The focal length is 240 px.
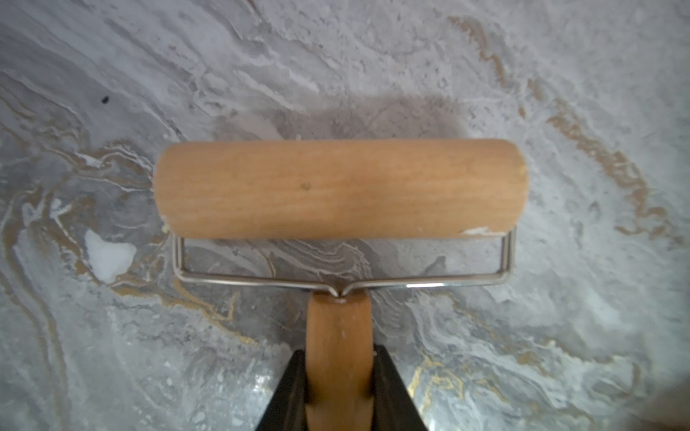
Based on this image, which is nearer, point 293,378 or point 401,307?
point 293,378

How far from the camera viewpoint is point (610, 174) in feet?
0.315

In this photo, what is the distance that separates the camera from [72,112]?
3.79 inches

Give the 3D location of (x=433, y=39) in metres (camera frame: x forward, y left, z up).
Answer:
(0.095, -0.037, 0.067)

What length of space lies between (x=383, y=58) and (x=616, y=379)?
0.505 feet

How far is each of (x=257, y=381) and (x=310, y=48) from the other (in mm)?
127

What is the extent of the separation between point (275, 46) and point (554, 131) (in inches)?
4.53

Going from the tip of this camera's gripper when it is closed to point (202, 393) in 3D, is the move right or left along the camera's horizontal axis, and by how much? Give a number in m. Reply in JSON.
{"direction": "left", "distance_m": 0.056}

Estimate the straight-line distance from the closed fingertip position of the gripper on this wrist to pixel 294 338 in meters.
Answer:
0.019

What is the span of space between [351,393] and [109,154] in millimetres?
123

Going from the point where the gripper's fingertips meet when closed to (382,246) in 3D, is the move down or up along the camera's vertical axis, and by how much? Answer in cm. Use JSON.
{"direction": "up", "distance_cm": 4.1}

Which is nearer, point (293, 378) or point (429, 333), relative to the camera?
point (293, 378)

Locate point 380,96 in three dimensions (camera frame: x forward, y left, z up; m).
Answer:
(0.096, -0.017, 0.046)

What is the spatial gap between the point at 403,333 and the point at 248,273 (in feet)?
0.218

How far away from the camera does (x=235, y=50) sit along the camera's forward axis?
0.314ft

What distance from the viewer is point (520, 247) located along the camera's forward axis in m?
0.097

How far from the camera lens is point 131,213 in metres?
0.097

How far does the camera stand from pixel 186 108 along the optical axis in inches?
3.79

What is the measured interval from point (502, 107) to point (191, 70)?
0.407 ft

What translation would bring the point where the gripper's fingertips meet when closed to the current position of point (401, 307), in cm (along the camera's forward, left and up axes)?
(0.2, -2.5, 1.8)

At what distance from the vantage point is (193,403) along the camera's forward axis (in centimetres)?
9.9

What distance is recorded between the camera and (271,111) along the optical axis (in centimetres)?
9.6

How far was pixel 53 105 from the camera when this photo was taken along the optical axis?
0.316 feet

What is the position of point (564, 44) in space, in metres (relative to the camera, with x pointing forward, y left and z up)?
(0.095, -0.089, 0.065)
